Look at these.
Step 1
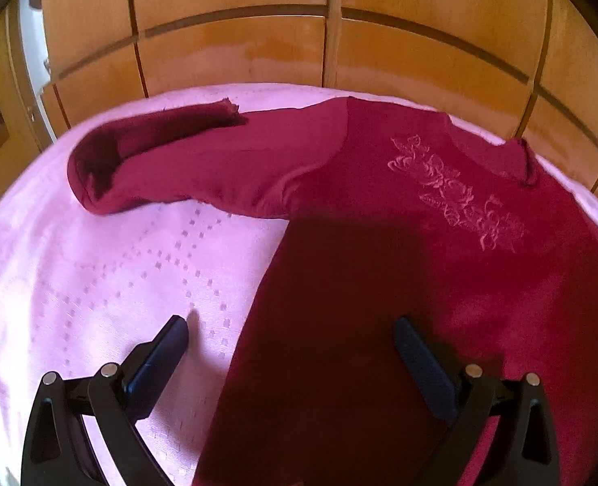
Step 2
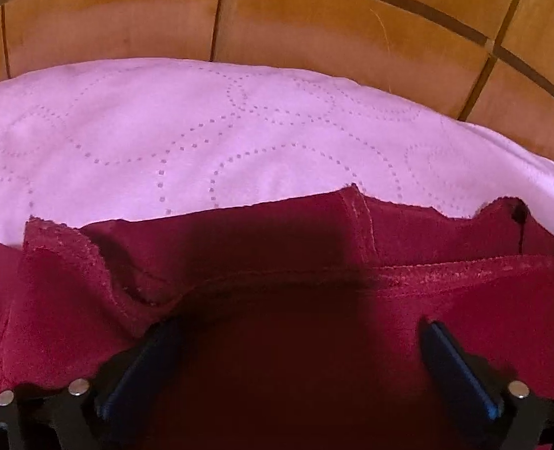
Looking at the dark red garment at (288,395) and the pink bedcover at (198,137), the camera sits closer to the dark red garment.
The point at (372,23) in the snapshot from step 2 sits 35.0 cm from the camera.
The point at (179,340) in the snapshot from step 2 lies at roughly 10.3 cm from the camera.
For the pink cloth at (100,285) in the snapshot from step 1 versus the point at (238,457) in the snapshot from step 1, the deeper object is the pink cloth at (100,285) in the snapshot from step 1.
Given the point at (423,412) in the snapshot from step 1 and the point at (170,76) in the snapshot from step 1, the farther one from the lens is the point at (170,76) in the snapshot from step 1.
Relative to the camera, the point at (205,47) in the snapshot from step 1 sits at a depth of 34.6 cm.
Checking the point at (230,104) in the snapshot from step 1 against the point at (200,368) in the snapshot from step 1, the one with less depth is the point at (200,368) in the snapshot from step 1.
